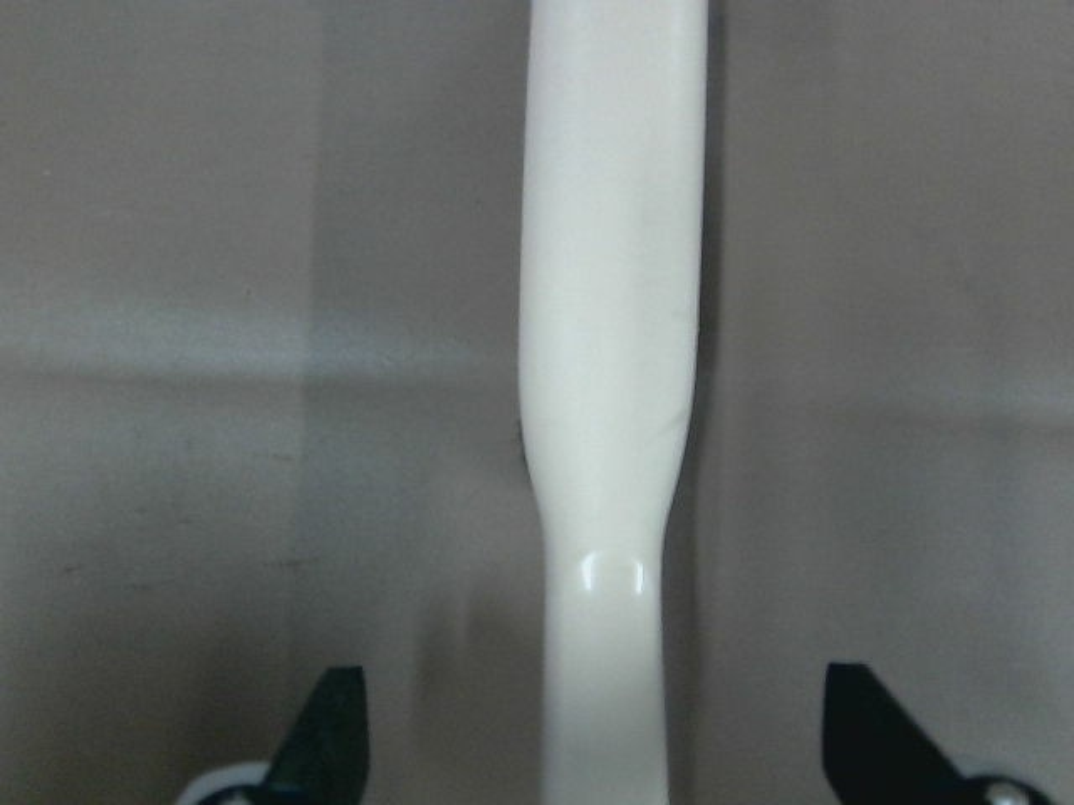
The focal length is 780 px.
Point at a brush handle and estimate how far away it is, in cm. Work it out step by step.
Position in the image: (616, 66)
Opposite edges: (521, 399), (690, 404)
Apparent size = √((690 − 521)² + (404 − 399)²) = 169 px
True size ≈ 3.5 cm
Distance from the camera = focal length × true size ÷ apparent size = 780 × 3.5 ÷ 169 = 16.2 cm
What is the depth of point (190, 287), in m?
0.210
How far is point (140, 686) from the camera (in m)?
0.201
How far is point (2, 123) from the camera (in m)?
0.210
